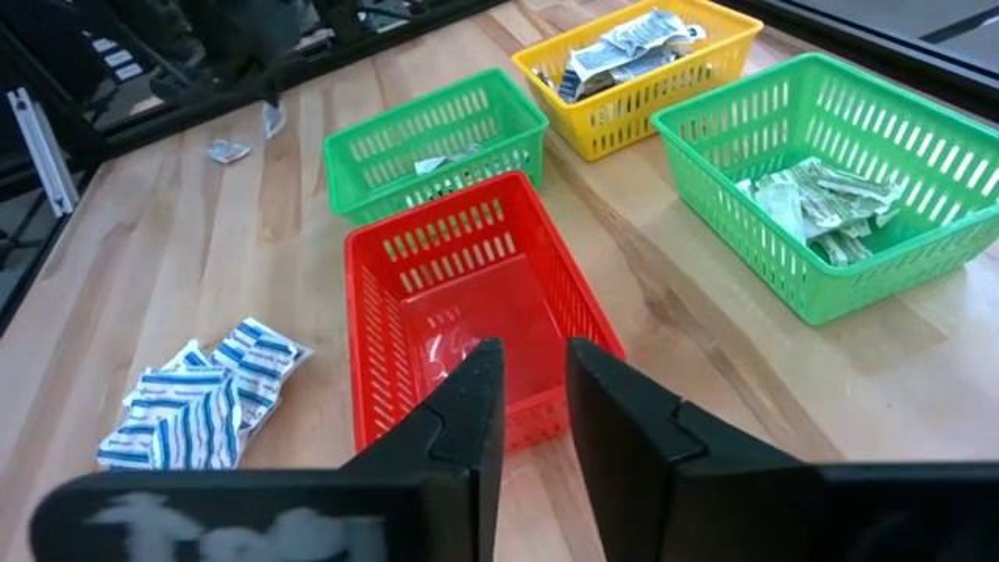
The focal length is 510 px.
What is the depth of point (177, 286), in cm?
41.8
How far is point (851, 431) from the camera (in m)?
0.21
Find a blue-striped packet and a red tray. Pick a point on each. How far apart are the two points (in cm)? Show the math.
Blue-striped packet: at (195, 437), depth ≈ 27.3 cm
Red tray: at (462, 272), depth ≈ 32.9 cm
Difference across the image ≈ 16.8 cm
Depth difference = 32.9 − 27.3 = 5.6 cm
Distance = √(difference across the image² + depth difference²) = √(16.8² + 5.6²) = 17.7 cm
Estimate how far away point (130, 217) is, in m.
0.53
